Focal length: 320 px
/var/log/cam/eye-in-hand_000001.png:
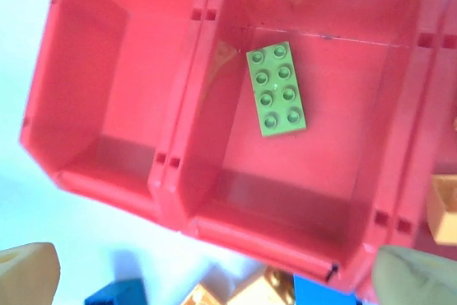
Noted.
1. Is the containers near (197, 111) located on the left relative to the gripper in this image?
Yes.
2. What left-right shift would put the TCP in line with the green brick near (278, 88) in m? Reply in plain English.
Roughly 0.045 m right.
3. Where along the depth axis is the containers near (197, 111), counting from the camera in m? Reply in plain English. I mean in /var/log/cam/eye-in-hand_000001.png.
About 0.191 m.
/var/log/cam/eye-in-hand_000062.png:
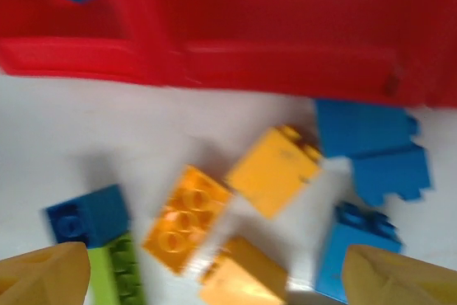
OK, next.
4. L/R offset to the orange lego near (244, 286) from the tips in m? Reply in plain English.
Just about 0.016 m right.
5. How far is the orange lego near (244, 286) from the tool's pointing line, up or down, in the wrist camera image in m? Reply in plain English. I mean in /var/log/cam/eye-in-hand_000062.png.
You need 0.074 m down.
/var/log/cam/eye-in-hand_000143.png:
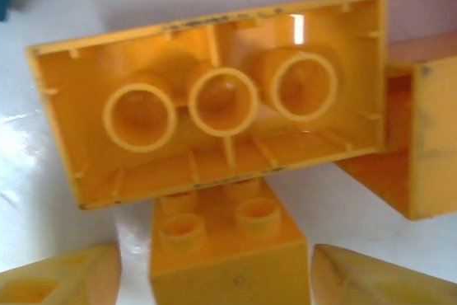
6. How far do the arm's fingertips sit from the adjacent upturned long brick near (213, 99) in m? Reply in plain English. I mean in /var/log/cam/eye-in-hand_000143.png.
I estimate 0.049 m.
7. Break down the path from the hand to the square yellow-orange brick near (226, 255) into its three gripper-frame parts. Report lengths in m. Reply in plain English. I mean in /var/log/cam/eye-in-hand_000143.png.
It needs 0.002 m right, 0.025 m up and 0.022 m back.
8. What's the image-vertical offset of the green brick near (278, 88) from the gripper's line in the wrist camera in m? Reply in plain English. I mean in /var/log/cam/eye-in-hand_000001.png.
I'd say 0.004 m up.
